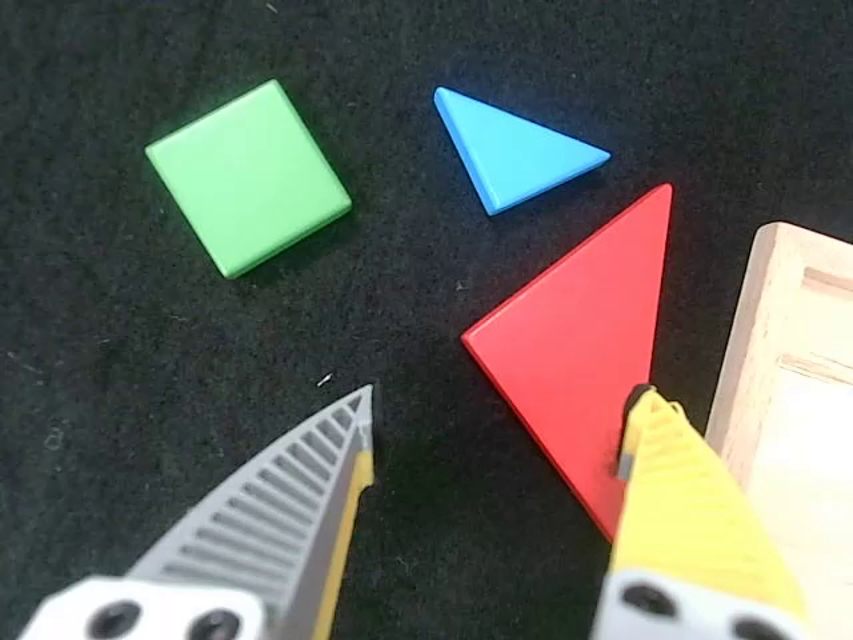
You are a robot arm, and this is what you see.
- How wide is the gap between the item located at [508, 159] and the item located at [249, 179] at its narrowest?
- 3 centimeters
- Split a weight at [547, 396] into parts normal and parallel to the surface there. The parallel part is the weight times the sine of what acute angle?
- 2 degrees
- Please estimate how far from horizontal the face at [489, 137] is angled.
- 1 degree
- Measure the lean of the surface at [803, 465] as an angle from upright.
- 89 degrees
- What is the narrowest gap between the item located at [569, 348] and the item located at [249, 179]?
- 4 centimeters
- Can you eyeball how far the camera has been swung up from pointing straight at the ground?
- 8 degrees
